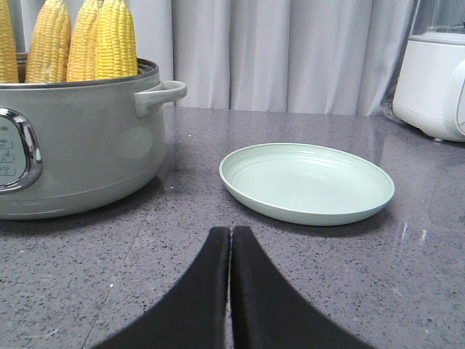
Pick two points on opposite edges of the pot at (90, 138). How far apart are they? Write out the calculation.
Real span ≈ 12.0 cm
Edge pixels: (80, 81), (103, 205)
Span in pixels = sqrt((103 - 80)^2 + (205 - 81)^2) = 126 px
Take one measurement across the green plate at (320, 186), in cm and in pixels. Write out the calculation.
Real span ≈ 18.6 cm
Edge pixels: (219, 171), (391, 197)
Span in pixels = sqrt((391 - 219)^2 + (197 - 171)^2) = 174 px
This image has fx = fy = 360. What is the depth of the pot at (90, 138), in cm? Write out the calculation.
Distance = focal length * real span / span in pixels = 360 * 12.0 / 126 = 34.3 cm
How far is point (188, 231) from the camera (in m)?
0.350
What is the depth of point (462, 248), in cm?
34.3
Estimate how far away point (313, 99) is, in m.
0.812
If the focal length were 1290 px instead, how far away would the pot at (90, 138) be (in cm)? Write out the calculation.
Distance = focal length * real span / span in pixels = 1290 * 12.0 / 126 = 122.9 cm
